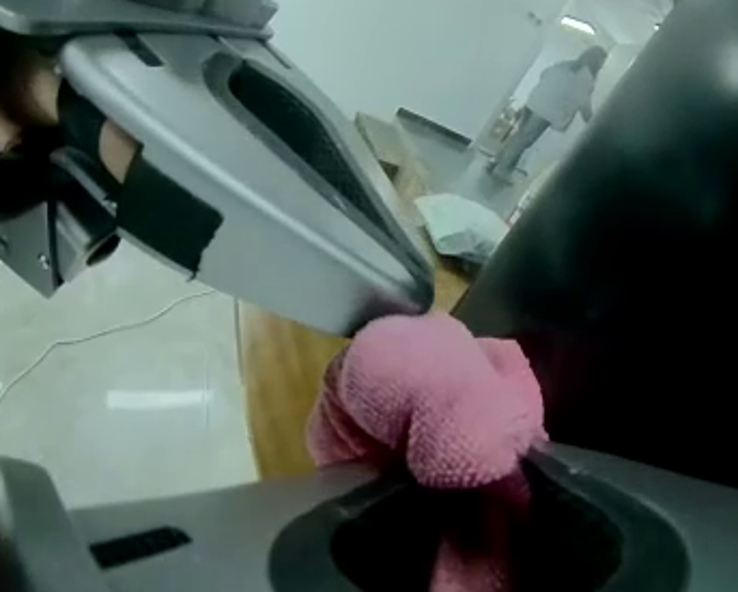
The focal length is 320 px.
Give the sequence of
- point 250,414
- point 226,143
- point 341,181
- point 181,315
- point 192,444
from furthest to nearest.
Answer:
1. point 181,315
2. point 192,444
3. point 250,414
4. point 341,181
5. point 226,143

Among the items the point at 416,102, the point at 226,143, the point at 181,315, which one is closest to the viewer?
the point at 226,143

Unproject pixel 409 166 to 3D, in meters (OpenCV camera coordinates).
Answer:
(0.255, -0.911, 2.211)

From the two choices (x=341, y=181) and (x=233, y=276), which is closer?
(x=233, y=276)

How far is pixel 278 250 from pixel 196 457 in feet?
3.461

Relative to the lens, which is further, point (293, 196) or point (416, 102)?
point (416, 102)

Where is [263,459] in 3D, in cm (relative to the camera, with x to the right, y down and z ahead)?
(-8.7, 12.5, 25.1)

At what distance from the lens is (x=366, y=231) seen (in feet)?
0.304

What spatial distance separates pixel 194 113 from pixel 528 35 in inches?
145.62

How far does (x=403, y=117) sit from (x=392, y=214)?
3.342 m

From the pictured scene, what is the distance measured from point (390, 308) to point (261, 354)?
240mm

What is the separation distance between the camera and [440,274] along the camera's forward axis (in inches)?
17.71

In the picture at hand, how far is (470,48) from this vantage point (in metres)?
2.478

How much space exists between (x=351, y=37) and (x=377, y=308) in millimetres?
3108

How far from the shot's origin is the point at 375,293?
0.088 m

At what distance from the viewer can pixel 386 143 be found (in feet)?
8.239

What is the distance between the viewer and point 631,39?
7.148ft

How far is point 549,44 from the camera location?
2.371 metres

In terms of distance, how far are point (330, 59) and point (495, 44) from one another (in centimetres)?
155.3

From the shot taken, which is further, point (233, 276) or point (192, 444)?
point (192, 444)

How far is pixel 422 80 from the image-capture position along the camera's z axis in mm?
2704

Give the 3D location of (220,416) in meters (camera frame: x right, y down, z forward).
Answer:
(-0.469, 0.364, 1.010)

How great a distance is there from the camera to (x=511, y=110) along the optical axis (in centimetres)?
294.2
